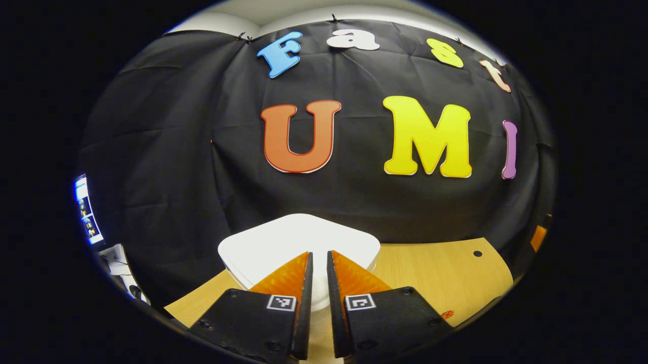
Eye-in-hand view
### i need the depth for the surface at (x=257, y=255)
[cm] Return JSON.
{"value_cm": 16.9}

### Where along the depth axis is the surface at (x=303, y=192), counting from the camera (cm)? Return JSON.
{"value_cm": 54.2}

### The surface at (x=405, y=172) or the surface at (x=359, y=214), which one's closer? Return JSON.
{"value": "surface at (x=405, y=172)"}

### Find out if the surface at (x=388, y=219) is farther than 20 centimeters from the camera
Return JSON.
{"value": true}

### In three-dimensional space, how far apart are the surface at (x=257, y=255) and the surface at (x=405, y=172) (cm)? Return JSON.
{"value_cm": 46.6}

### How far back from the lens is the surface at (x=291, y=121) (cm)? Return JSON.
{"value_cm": 50.4}

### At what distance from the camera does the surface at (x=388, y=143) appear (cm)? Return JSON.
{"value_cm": 45.4}

